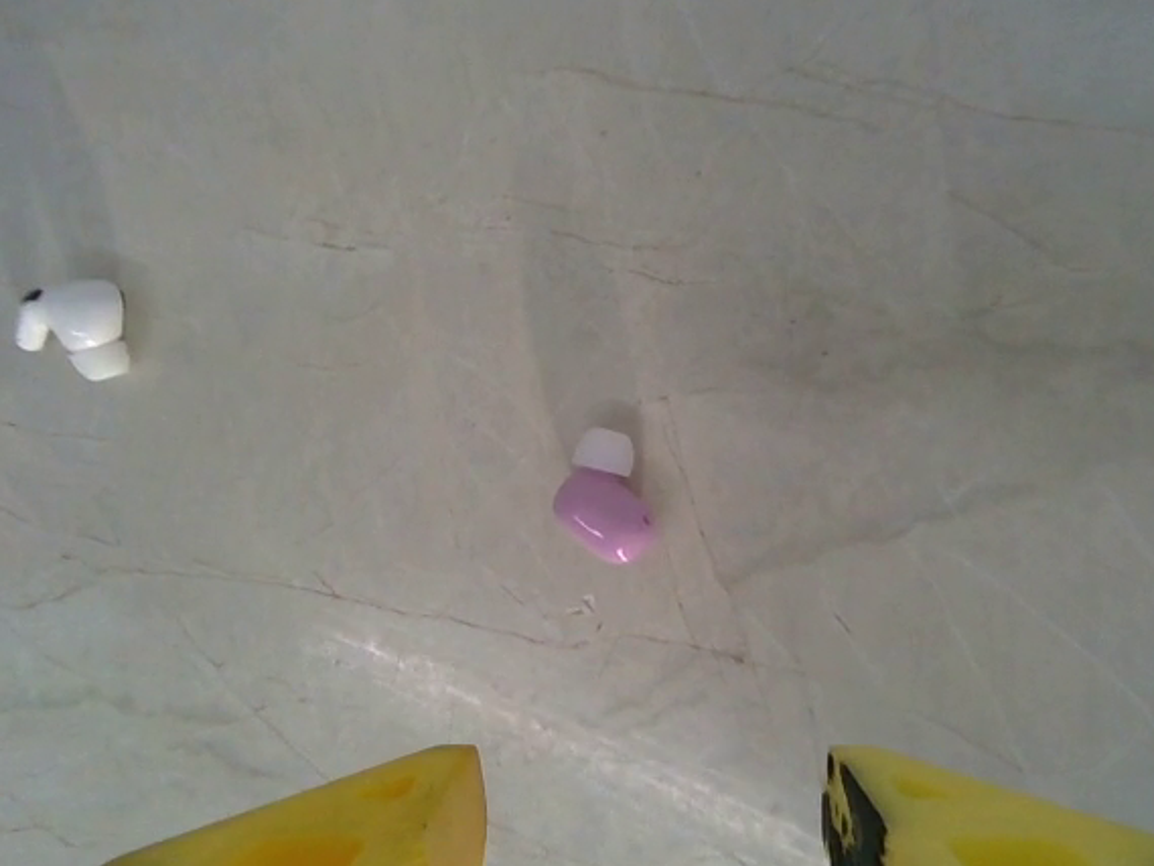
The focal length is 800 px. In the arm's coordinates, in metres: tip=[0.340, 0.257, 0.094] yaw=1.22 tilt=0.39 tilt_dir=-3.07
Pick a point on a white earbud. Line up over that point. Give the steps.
White earbud: at (84, 313)
Spot straight below the gripper: (712, 611)
Gap right in the picture ≈ -0.140 m
Gap up in the picture ≈ 0.067 m
Picture right, in the arm's axes = (cos(yaw), sin(yaw)) = (cos(1.22), sin(1.22)) = (0.344, 0.939)
Picture up, in the arm's axes = (-sin(yaw), cos(yaw)) = (-0.939, 0.344)
Move = gap right · picture right + gap up · picture up = -0.140 · (0.344, 0.939) + 0.067 · (-0.939, 0.344) = (-0.111, -0.108) m
New position = tip + move = (0.340, 0.257) + (-0.111, -0.108) = (0.229, 0.149) m
Length of the move = √((-0.111)² + (-0.108)²) = 0.155 m
Already lined up (within 0.02 m)? 0.155 ≥ 0.02, so no
